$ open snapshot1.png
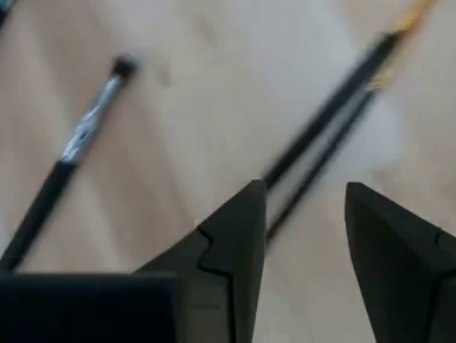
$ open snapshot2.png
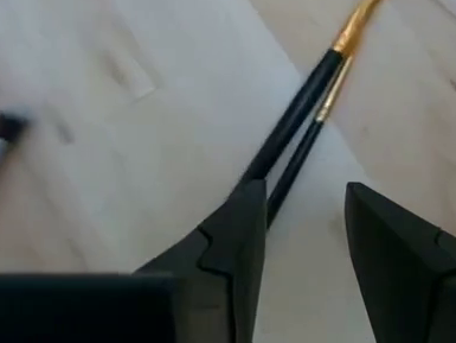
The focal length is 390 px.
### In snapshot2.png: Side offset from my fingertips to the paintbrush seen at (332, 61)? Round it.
1 centimeter to the right.

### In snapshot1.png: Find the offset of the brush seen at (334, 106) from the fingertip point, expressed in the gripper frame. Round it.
2 centimeters to the right, 1 centimeter up and 6 centimeters forward.

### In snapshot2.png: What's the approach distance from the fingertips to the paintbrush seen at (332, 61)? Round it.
4 centimeters.

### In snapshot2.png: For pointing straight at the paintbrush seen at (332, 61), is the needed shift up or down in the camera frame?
Up.

